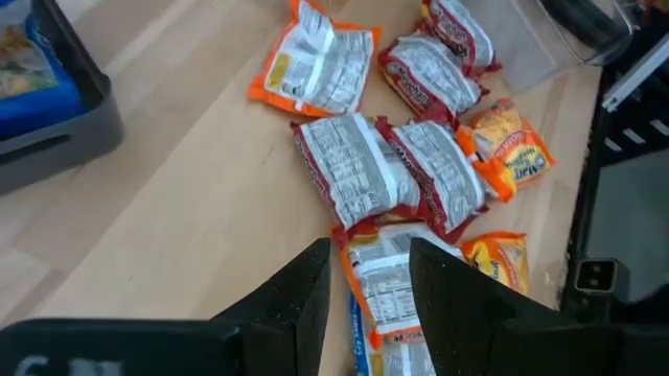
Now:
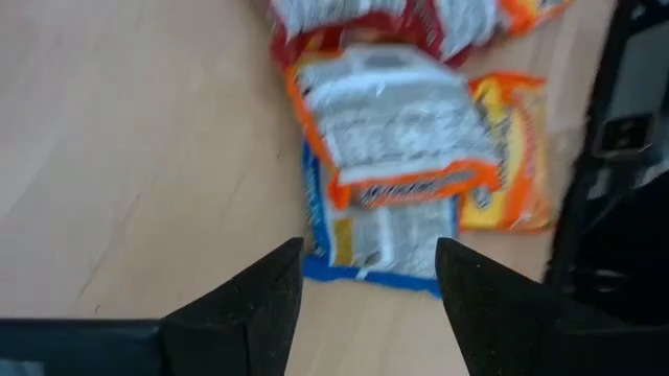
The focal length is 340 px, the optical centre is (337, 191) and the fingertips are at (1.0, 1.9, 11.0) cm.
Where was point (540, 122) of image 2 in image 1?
[523, 271]
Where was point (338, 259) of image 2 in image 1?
out of view
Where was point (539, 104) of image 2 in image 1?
[521, 257]
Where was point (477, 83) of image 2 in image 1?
[472, 244]
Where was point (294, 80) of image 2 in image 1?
[347, 255]
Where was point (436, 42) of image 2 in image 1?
[441, 223]
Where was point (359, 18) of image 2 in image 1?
[389, 209]
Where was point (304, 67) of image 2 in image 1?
[354, 247]
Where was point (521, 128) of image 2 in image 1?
[506, 278]
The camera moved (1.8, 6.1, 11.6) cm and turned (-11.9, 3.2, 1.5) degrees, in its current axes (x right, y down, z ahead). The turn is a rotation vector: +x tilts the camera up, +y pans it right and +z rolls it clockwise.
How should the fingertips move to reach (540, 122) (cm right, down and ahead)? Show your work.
Same point in image 1: (523, 271)
Lens distortion: small
Corrected for the turn = (523, 271) rotated by (11.9, -3.2, -1.5) degrees = (496, 193)
Parallax in y = 193 - 122 = 71 px
Pixels from centre = 193 - 191 = 2 px
Depth = (focal length * move down - pixels from centre * move ahead) / parallax = (340 * 6.1 - 2 * 11.6) / 71 = (2074 - 23.2) / 71 = 2050.8 / 71 = 28.9 cm
Right of the camera: about 17.5 cm
Down from the camera: about -5.9 cm
Offset = (right, down, depth) - fingertips = (17.5, -5.9, 28.9) - (1.0, 1.9, 11.0) = (16.5, -7.8, 17.9) cm
Is that point where the fingertips would close? no
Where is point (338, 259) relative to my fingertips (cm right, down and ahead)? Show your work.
Same point in image 1: out of view, so can't triangulate
Estimated depth: about 21.8 cm
Right of the camera = (x - centre x) * depth / focal length = (338 - 337) * 21.8 / 340 = 0.1 cm
Down from the camera = (y - centre y) * depth / focal length = (259 - 191) * 21.8 / 340 = 4.4 cm
Offset = (right, down, depth) - fingertips = (0.1, 4.4, 21.8) - (1.0, 1.9, 11.0) = (-0.9, 2.5, 10.8) cm
Is that point where the fingertips would close? no
